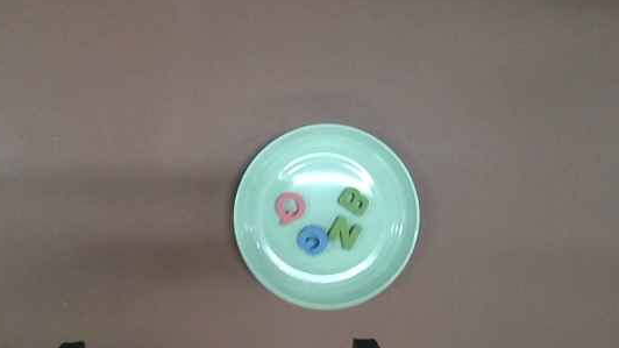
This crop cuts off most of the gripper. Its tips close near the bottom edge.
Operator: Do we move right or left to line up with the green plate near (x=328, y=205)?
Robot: right
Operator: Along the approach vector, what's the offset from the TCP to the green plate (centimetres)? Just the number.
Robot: 33.6
